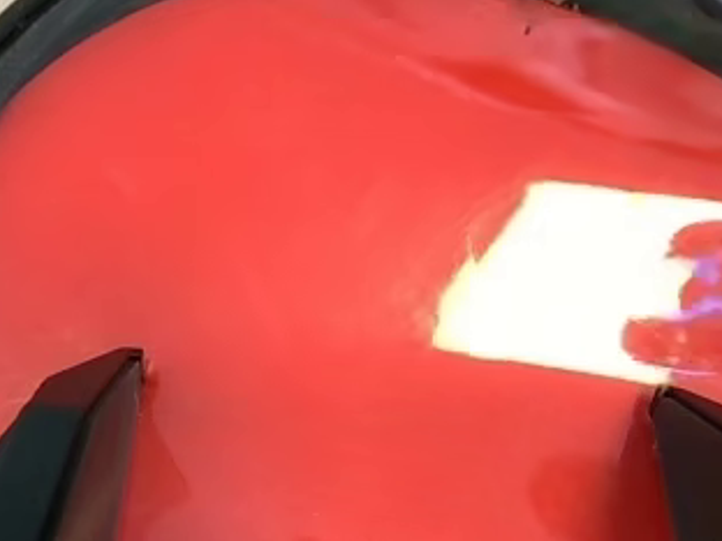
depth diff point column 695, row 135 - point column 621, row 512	1.0 inches.
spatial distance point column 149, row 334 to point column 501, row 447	2.1 inches.
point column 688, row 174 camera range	5.8 inches.
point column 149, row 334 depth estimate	5.1 inches.
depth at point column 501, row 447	5.0 inches.
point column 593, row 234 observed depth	5.6 inches.
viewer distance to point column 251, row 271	5.3 inches.
